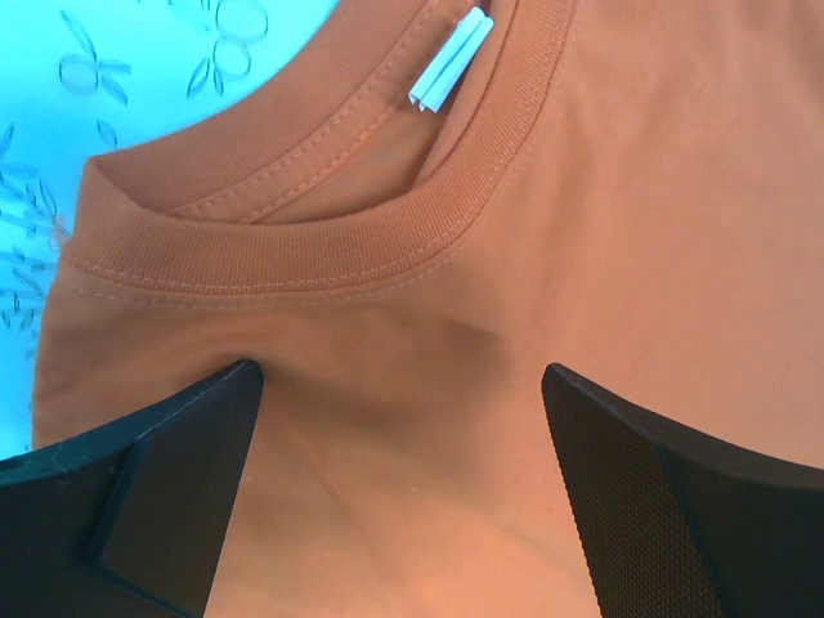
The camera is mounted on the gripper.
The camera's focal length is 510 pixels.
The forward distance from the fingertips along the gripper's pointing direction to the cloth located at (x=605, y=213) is 5.0 cm.
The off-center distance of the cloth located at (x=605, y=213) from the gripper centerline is 6.8 cm right.
